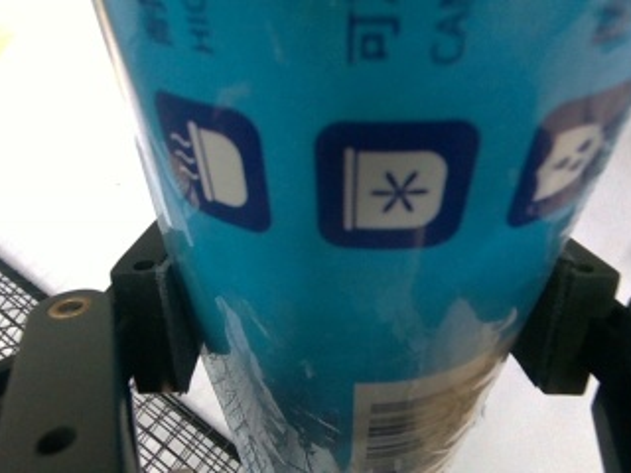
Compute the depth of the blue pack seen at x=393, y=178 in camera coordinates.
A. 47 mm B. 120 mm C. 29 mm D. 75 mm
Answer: A
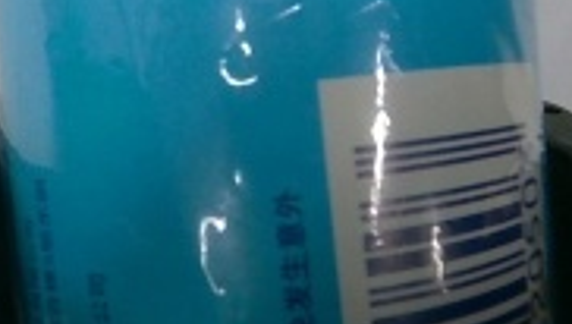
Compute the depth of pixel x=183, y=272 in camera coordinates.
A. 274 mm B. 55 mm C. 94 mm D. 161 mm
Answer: B
